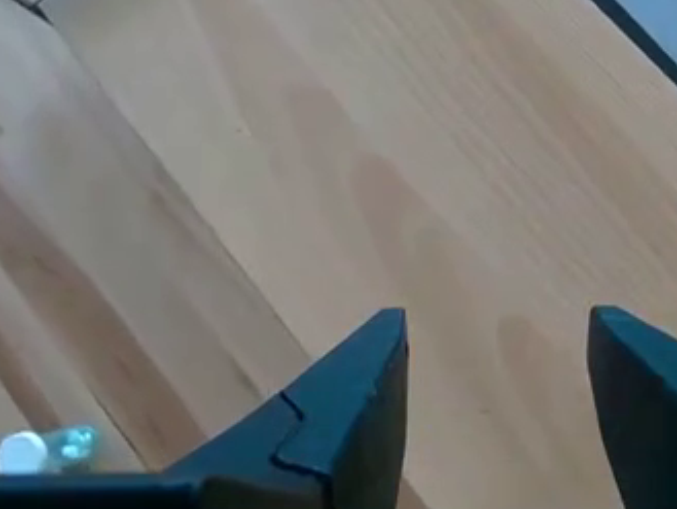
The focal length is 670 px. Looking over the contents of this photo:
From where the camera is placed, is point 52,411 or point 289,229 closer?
point 289,229

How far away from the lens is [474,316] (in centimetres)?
27.4

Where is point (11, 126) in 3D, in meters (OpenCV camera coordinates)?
(-0.230, -0.092, 0.511)

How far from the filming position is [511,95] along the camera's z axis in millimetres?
280

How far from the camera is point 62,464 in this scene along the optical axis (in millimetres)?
465

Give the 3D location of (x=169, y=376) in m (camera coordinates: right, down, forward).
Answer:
(-0.107, 0.078, 0.460)

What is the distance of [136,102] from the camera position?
0.323 metres

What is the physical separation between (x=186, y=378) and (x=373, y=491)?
1.299 feet

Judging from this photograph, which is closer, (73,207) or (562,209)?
(562,209)

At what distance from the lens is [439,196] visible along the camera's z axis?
0.282 metres

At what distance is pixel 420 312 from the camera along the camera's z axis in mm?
280

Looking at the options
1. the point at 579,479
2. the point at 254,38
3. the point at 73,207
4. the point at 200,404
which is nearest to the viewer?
the point at 579,479

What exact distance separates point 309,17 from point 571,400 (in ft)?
0.666

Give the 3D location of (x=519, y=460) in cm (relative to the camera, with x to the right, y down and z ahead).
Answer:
(7.3, 8.3, 26.5)

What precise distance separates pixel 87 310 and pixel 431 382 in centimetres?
28.8

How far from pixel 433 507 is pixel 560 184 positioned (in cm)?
14.2

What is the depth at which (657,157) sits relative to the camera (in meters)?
0.263

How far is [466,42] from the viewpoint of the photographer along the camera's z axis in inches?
11.32

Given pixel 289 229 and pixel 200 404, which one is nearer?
pixel 289 229

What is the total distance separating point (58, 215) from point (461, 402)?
0.338 m

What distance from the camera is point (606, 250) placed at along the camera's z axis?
0.263 m

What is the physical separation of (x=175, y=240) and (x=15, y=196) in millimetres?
123

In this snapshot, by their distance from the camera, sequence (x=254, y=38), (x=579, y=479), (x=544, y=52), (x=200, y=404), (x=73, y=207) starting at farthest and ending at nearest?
(x=73, y=207), (x=200, y=404), (x=254, y=38), (x=544, y=52), (x=579, y=479)
